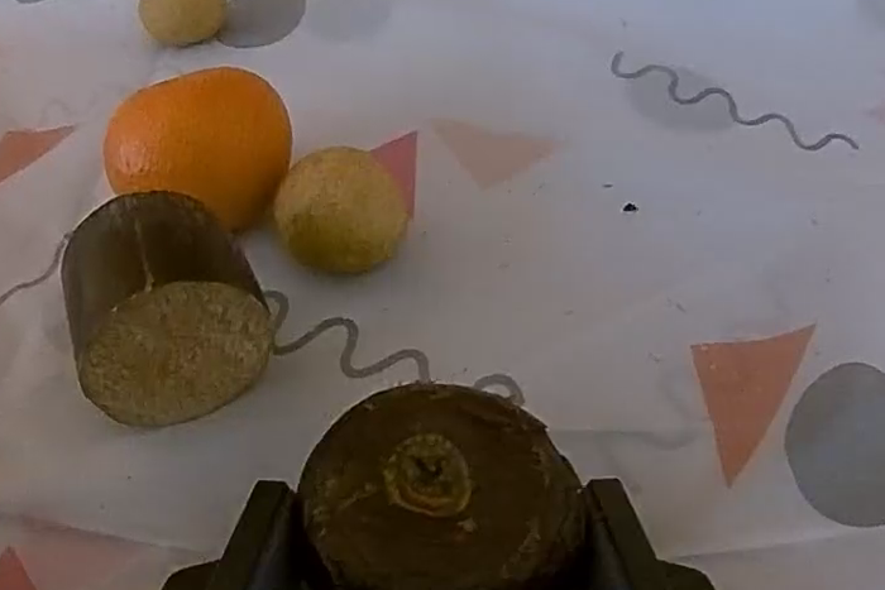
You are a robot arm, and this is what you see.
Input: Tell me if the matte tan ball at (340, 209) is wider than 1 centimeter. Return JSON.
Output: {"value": true}
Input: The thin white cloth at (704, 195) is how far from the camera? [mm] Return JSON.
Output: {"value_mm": 166}
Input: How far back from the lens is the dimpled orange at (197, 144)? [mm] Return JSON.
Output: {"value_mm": 147}
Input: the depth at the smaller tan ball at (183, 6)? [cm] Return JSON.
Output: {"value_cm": 20.9}
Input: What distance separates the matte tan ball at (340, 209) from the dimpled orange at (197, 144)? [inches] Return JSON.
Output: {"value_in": 1.3}
